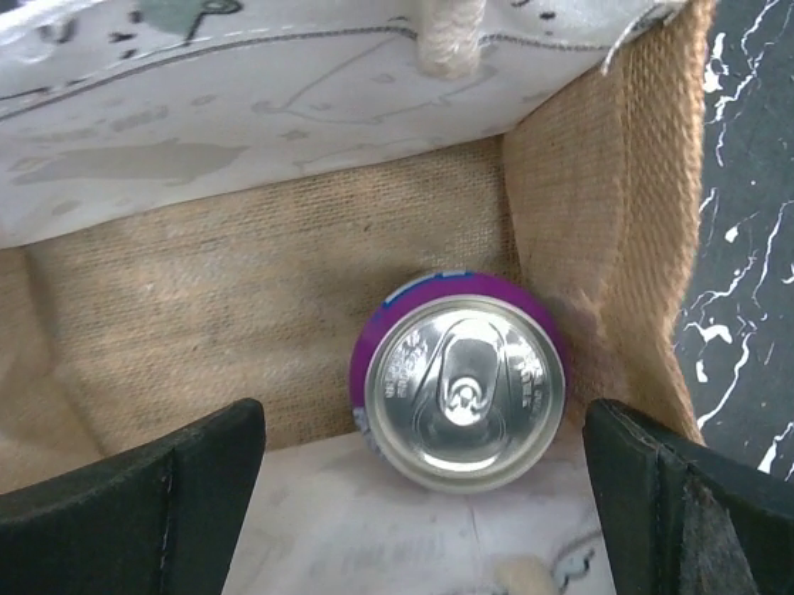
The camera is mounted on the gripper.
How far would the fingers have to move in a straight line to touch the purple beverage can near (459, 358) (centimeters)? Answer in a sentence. That's about 1.6 centimetres.
